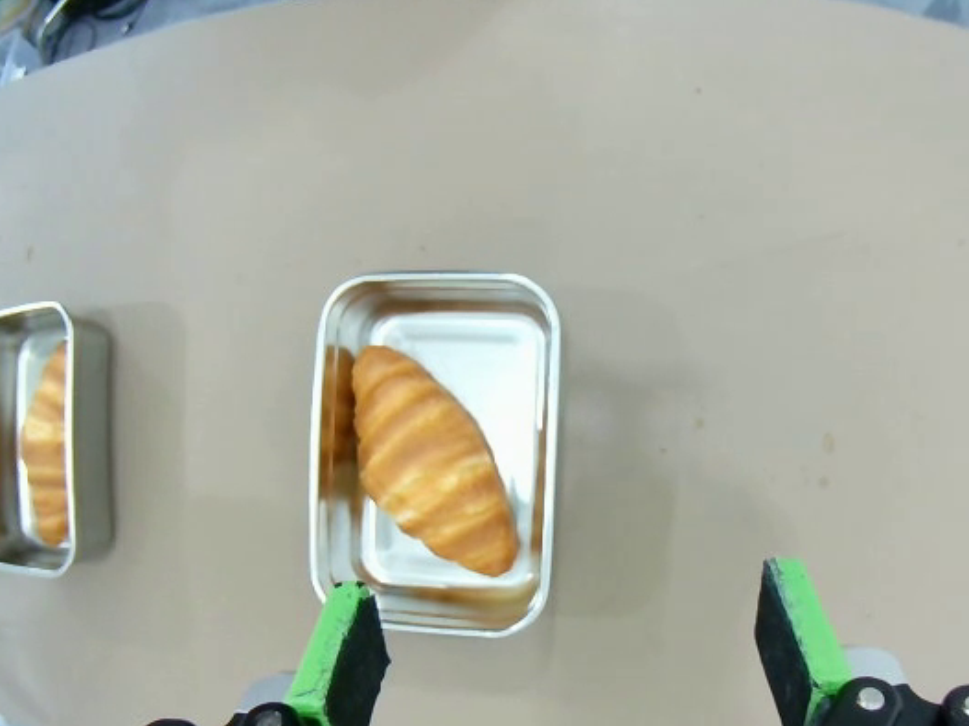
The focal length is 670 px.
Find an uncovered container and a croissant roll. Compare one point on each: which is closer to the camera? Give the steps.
Uncovered container: at (480, 328), depth ≈ 38.5 cm
Croissant roll: at (423, 456), depth ≈ 34.7 cm
Comparison: 34.7 < 38.5
Answer: croissant roll
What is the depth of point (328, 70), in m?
0.390
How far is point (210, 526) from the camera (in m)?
0.398
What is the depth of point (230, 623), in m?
0.398
